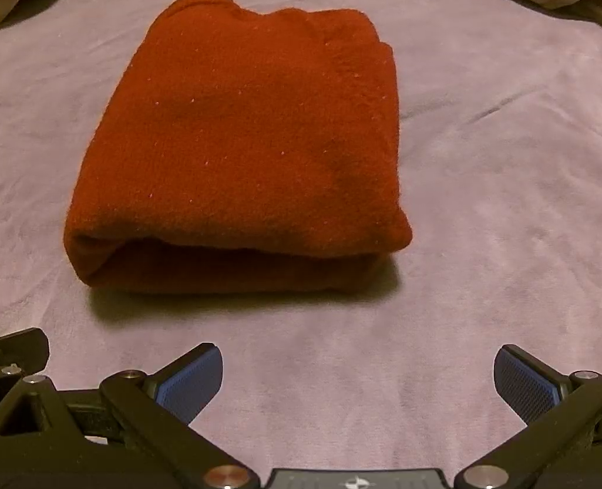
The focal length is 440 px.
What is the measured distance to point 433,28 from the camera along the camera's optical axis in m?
0.44

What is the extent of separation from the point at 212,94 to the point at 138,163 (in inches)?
2.60

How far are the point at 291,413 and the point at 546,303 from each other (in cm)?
18.4

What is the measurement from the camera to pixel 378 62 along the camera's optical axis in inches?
11.70

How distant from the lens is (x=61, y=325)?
0.29 metres

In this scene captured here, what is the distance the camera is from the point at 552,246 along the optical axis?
0.29m

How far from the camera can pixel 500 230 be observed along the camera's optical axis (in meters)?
0.30

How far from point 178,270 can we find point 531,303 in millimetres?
233

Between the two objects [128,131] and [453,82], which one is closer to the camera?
[128,131]

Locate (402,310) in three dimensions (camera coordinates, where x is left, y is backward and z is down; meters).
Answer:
(-0.064, -0.273, 0.043)

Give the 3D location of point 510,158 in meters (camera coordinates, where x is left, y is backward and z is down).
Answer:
(-0.175, -0.334, -0.073)

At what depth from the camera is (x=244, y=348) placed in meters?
0.27

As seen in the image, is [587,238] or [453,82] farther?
[453,82]

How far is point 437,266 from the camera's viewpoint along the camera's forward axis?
28.7 cm

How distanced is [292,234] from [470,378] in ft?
0.45

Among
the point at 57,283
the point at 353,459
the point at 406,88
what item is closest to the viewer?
the point at 353,459

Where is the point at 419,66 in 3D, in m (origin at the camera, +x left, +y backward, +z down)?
(-0.116, -0.405, -0.181)

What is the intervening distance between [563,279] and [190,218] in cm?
25.2

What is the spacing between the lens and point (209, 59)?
0.963 feet

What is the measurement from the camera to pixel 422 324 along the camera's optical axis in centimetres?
26.6

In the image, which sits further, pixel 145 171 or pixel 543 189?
pixel 543 189

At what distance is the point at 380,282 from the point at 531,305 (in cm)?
10.5

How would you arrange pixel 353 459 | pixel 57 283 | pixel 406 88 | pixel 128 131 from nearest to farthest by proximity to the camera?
pixel 353 459 → pixel 128 131 → pixel 57 283 → pixel 406 88
